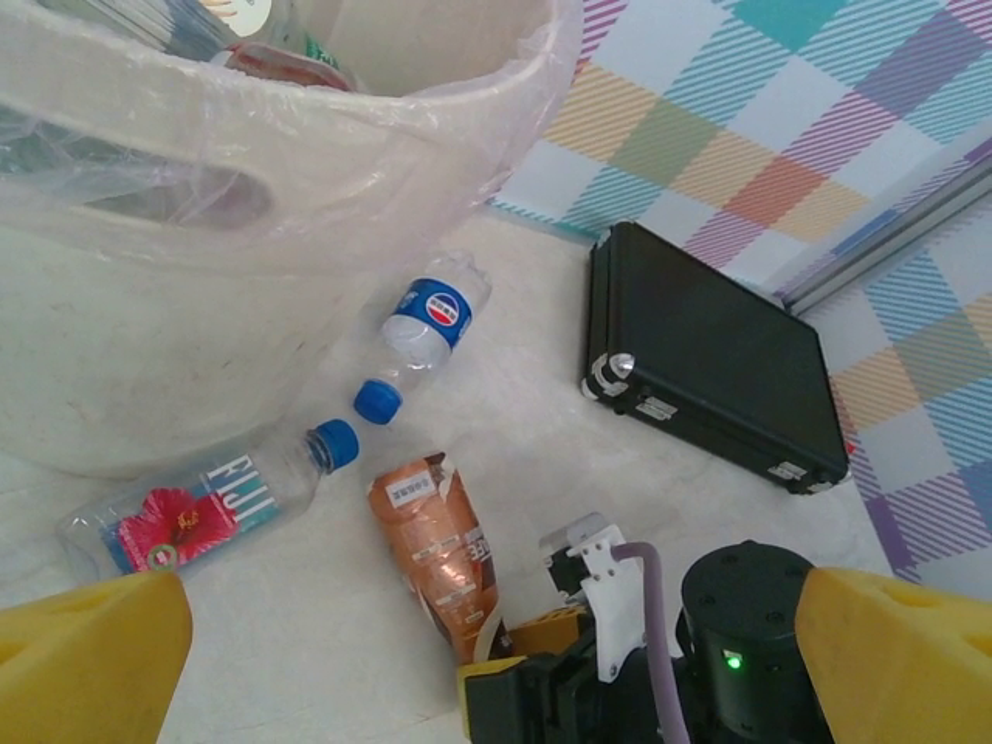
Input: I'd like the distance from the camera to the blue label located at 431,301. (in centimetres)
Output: 45.7 centimetres
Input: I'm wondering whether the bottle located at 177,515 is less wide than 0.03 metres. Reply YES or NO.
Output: NO
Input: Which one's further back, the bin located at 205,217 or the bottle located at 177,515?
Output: The bottle
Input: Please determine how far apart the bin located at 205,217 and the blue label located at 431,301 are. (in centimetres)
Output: 29.8 centimetres
